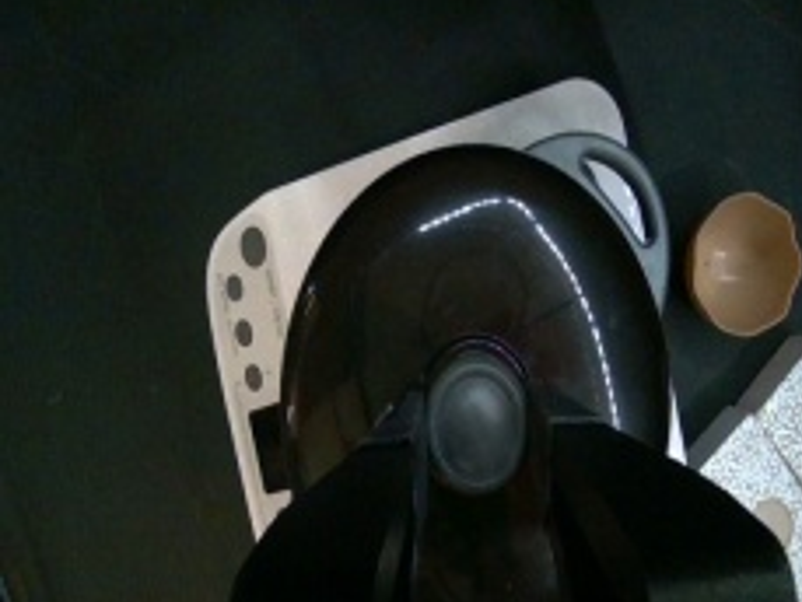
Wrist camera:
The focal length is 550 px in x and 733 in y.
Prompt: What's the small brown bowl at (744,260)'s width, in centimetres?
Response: Looks like 4.6 cm.

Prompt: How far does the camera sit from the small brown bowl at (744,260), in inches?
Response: 9.4 in from the camera.

